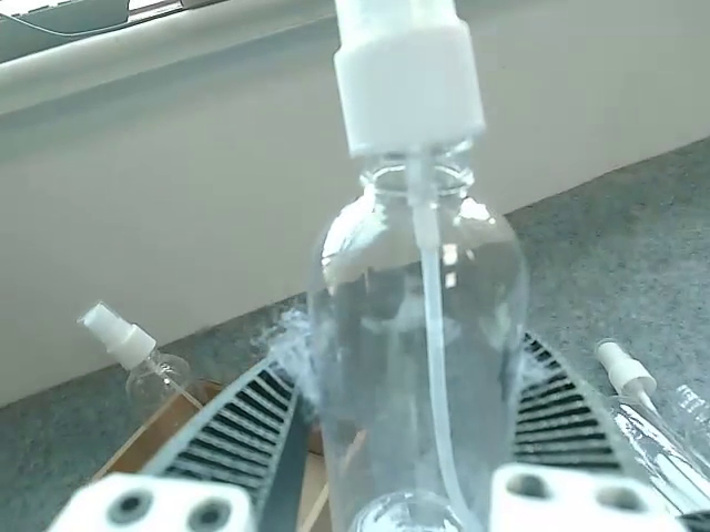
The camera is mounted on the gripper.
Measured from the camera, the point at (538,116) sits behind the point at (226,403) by 0.39 metres.
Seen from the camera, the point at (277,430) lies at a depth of 0.10 metres.
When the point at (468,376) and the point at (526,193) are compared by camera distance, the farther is the point at (526,193).
